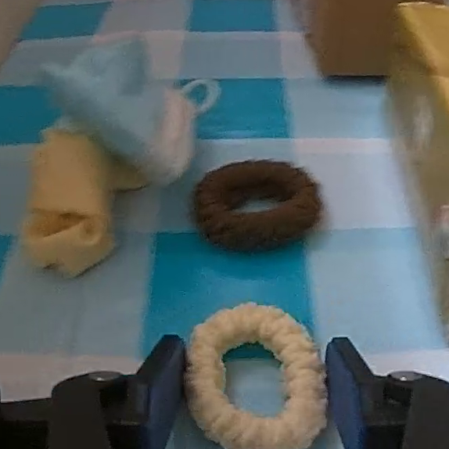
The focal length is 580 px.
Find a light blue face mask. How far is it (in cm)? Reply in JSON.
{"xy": [109, 94], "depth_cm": 18.4}
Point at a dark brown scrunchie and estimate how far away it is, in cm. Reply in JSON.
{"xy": [226, 189], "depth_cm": 21.4}
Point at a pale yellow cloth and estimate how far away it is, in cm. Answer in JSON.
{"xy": [74, 182], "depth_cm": 19.2}
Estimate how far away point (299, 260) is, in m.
0.20
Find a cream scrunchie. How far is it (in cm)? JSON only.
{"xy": [244, 432], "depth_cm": 13.9}
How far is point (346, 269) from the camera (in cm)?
20.0
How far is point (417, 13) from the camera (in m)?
0.22
